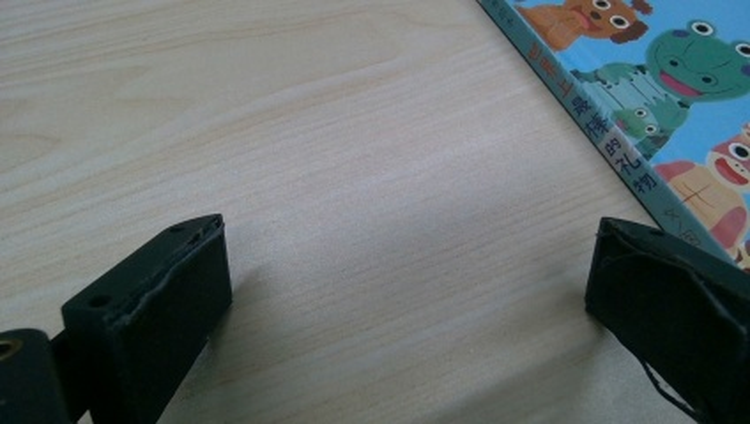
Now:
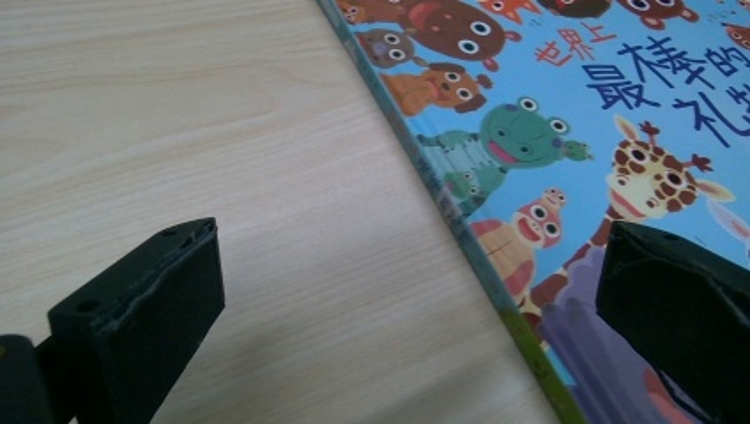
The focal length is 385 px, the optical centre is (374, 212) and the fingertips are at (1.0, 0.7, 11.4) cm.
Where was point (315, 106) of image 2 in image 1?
[444, 49]
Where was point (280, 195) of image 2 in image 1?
[419, 143]
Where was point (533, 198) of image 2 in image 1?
[730, 135]
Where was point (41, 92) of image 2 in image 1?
[163, 52]
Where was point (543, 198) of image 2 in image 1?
[744, 135]
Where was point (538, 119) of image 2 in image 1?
[718, 44]
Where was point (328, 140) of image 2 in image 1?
[464, 83]
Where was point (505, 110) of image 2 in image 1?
[673, 36]
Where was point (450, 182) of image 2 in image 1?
[620, 121]
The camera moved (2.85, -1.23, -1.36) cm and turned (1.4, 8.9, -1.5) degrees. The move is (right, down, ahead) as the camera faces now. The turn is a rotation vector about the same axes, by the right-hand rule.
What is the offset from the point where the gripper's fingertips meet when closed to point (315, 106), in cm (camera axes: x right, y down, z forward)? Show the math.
Same point in image 1: (444, 49)
Lens distortion: small
Without the rotation = (444, 49) rotated by (-1.4, -8.9, 1.5) degrees = (387, 64)
Parallax in x = 387 - 315 = 72 px
Pixels from centre = 387 - 374 = 13 px
Depth = (focal length * move right - pixels from centre * move ahead) / parallax = (385 * 2.85 - 13 * (-1.36)) / 72 = (1097.25 - (-17.68)) / 72 = 1114.93 / 72 = 15.5 cm
Right of the camera = (x - centre x) * depth / focal length = (315 - 374) * 15.5 / 385 = -2.4 cm
Down from the camera = (y - centre y) * depth / focal length = (106 - 212) * 15.5 / 385 = -4.3 cm
Offset = (right, down, depth) - fingertips = (-2.4, -4.3, 15.5) - (1.0, 0.7, 11.4) = (-3.4, -5.0, 4.1) cm
Would closing now pinch that exact spot? no
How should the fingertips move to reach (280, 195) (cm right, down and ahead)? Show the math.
Same point in image 1: (419, 143)
Lens distortion: small
Without the rotation = (419, 143) rotated by (-1.4, -8.9, 1.5) degrees = (361, 153)
Parallax in x = 361 - 280 = 81 px
Pixels from centre = 361 - 374 = -13 px
Depth = (focal length * move right - pixels from centre * move ahead) / parallax = (385 * 2.85 - (-13) * (-1.36)) / 81 = (1097.25 - 17.68) / 81 = 1079.57 / 81 = 13.3 cm
Right of the camera = (x - centre x) * depth / focal length = (280 - 374) * 13.3 / 385 = -3.2 cm
Down from the camera = (y - centre y) * depth / focal length = (195 - 212) * 13.3 / 385 = -0.6 cm
Offset = (right, down, depth) - fingertips = (-3.2, -0.6, 13.3) - (1.0, 0.7, 11.4) = (-4.2, -1.3, 1.9) cm
Would closing now pinch that exact spot? no
